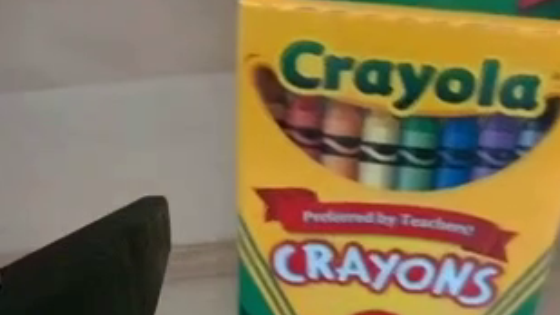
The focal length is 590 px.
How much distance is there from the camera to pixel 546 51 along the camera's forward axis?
3.99 inches

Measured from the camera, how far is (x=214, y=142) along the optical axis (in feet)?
0.449

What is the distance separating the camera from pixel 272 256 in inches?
5.28

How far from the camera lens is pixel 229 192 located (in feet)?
0.467

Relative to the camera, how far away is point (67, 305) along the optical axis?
7.7 cm

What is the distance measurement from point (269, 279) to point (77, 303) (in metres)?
0.064

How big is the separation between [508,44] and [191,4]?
64 mm

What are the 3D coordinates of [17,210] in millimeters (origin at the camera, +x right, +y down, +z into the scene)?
(-66, 13, 158)

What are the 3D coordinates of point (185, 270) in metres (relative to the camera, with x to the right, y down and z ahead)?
(-0.024, 0.029, 0.156)

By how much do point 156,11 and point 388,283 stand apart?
0.077m

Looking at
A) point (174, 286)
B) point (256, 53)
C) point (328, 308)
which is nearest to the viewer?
point (256, 53)

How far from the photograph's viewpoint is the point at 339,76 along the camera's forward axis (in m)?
0.111

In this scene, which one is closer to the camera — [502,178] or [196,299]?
[502,178]

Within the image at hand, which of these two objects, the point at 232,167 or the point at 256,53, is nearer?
the point at 256,53

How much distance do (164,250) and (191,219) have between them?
0.041m

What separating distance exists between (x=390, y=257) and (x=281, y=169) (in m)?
0.031

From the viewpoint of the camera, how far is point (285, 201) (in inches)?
4.99

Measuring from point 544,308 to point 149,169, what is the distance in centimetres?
10.1

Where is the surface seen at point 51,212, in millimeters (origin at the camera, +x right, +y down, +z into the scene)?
(-57, 14, 156)

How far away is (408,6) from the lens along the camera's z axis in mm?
110

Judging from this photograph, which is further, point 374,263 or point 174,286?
point 174,286

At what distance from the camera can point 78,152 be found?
0.146 meters

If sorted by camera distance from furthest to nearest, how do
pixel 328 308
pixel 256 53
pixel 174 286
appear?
1. pixel 174 286
2. pixel 328 308
3. pixel 256 53
